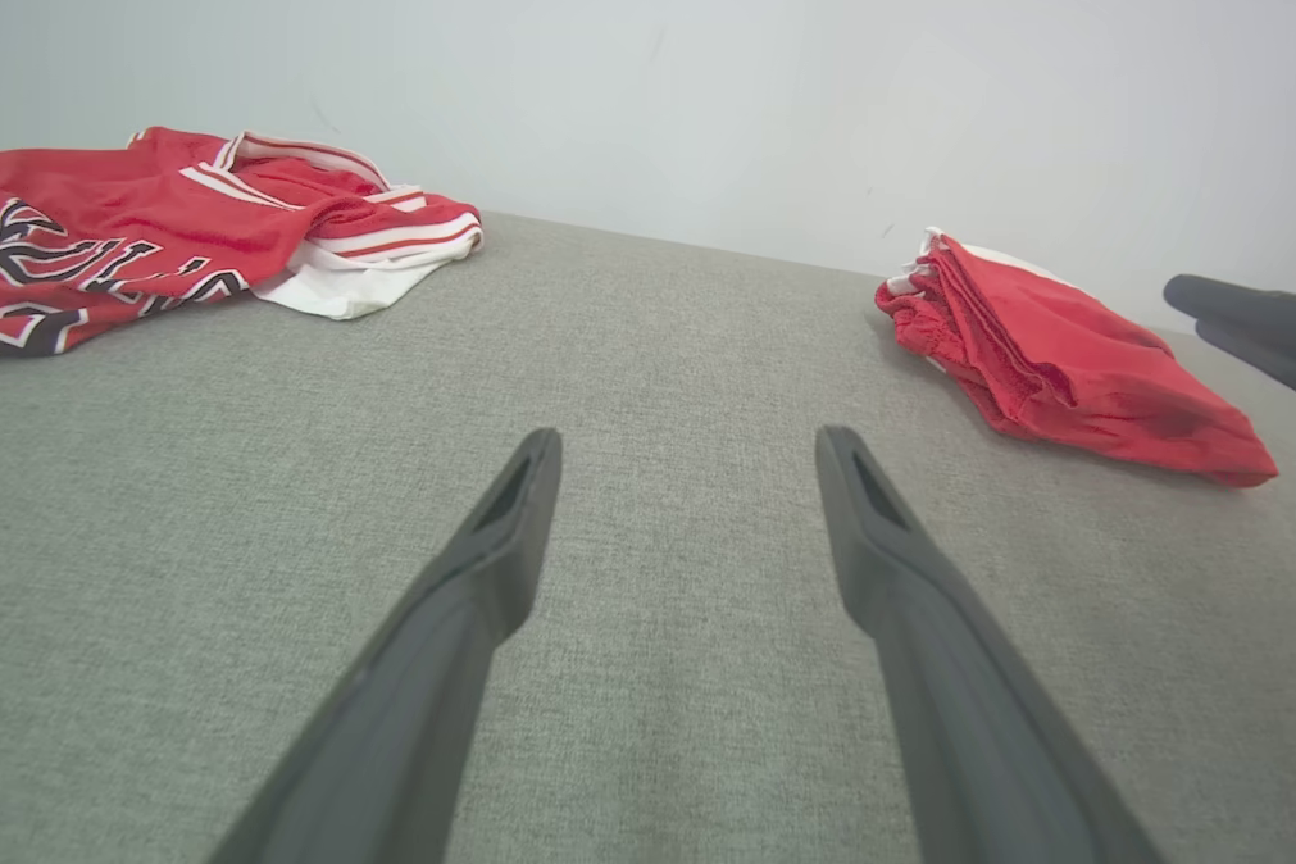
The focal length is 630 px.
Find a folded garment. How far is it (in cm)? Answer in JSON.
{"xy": [1064, 358], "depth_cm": 30.6}
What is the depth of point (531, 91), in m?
0.602
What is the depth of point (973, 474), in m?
0.290
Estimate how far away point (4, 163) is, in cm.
32.2
